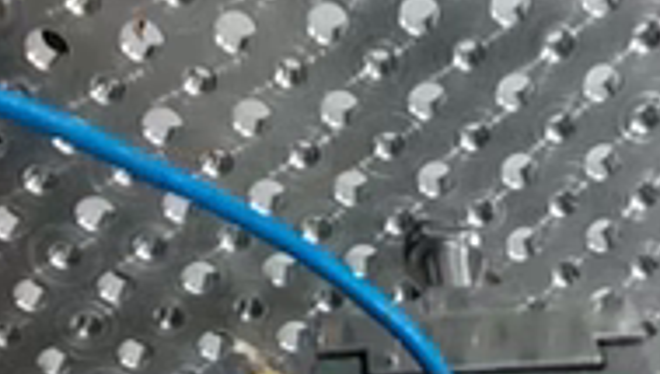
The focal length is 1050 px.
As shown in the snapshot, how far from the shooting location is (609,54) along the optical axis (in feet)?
0.770

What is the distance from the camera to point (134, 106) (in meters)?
0.245

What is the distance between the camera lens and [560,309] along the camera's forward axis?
5.24 inches

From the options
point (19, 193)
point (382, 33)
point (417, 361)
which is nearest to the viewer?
point (417, 361)

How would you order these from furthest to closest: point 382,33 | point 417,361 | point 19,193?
1. point 19,193
2. point 382,33
3. point 417,361

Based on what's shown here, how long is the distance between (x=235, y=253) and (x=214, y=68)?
4.7 cm

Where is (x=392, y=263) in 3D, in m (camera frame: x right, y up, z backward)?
(0.016, -0.019, -0.261)

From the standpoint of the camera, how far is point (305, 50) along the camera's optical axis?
237 mm

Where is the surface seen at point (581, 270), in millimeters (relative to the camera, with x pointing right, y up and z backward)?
(63, -21, -259)

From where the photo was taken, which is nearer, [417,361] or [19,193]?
[417,361]

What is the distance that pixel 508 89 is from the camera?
0.239 meters

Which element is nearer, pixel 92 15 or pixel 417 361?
pixel 417 361

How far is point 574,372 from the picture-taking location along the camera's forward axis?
0.121 m

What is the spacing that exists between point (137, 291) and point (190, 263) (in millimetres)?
15

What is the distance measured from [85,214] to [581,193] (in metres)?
0.119

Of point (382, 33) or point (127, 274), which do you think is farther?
point (127, 274)

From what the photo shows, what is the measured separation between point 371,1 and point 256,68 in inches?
1.17

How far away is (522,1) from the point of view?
0.230 meters

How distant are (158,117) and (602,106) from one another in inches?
3.98

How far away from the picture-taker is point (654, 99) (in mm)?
239

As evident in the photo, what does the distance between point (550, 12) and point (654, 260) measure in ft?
0.234

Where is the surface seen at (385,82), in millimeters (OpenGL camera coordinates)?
(13, 24, -239)

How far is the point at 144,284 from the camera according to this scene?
265 millimetres
